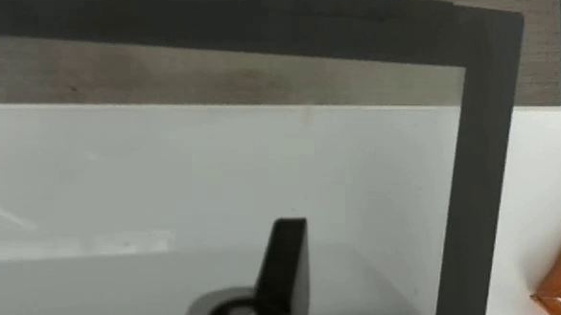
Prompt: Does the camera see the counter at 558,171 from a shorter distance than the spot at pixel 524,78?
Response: yes

